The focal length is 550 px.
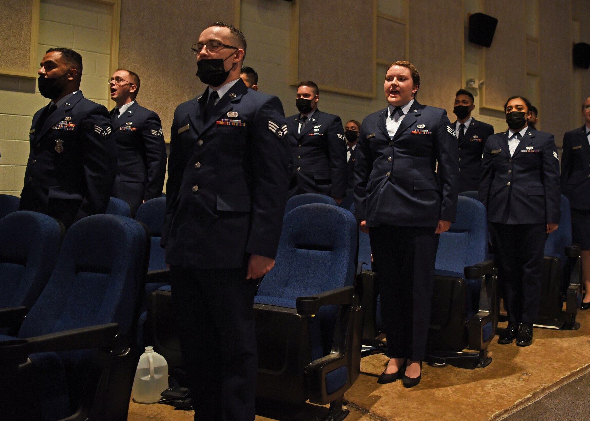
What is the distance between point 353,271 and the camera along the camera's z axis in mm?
2078

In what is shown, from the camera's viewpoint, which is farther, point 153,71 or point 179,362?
point 153,71

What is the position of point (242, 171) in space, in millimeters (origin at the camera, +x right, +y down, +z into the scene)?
(-151, -113, 1578)

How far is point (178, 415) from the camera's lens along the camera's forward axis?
202 centimetres

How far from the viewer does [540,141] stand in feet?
10.0

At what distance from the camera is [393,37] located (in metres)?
6.17

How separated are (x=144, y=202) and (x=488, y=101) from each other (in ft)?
19.1

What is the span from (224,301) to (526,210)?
6.82ft

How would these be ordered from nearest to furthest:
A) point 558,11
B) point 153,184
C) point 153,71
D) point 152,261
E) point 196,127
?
point 196,127
point 152,261
point 153,184
point 153,71
point 558,11

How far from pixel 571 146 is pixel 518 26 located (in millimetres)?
4544

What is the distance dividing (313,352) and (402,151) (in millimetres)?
997

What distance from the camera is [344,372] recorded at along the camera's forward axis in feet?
6.26

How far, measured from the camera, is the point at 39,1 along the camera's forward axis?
3.85m

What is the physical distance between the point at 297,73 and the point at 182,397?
3.75 meters

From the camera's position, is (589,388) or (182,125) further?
(589,388)

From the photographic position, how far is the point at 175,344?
211cm

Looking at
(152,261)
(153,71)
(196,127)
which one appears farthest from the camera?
(153,71)

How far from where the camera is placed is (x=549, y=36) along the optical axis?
8412 millimetres

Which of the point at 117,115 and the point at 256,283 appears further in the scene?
the point at 117,115

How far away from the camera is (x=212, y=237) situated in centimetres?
151

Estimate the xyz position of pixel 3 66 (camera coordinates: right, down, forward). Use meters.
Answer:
(-2.02, -1.00, 3.77)

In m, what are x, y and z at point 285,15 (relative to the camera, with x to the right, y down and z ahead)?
(-0.09, -1.86, 5.21)

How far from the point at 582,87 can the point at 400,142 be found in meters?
8.14
